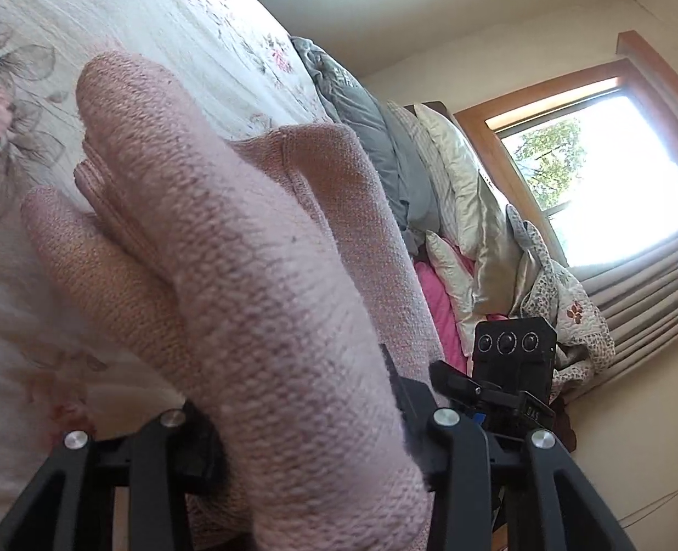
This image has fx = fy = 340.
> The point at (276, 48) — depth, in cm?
75.8
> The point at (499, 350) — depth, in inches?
10.9
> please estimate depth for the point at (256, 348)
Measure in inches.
2.5
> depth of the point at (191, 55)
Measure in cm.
31.8
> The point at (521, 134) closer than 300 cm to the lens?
Yes.
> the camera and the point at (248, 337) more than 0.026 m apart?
Yes.
